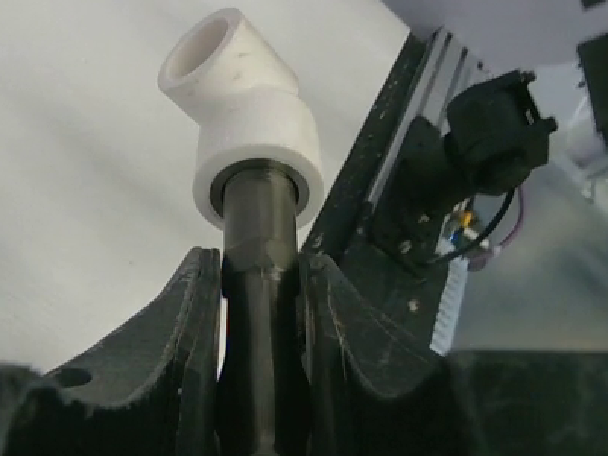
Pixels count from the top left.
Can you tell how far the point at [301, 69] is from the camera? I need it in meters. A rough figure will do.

0.58 meters

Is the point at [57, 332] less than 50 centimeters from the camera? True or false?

true

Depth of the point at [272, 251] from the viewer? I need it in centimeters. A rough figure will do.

14 centimeters

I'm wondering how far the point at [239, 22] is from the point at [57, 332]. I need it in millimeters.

243 millimeters

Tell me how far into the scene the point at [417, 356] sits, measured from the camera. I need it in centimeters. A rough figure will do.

8 centimeters

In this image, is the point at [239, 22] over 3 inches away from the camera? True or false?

true

